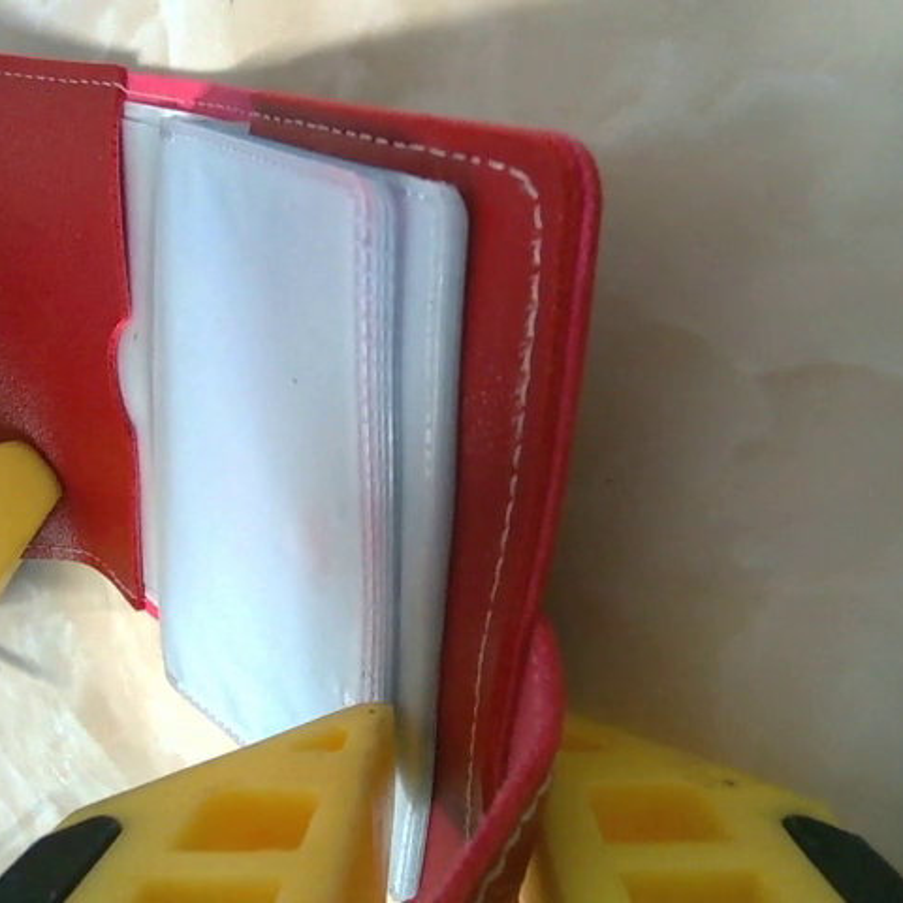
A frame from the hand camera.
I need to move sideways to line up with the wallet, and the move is 0.040 metres to the left.
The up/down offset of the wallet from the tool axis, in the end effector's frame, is 0.051 metres up.
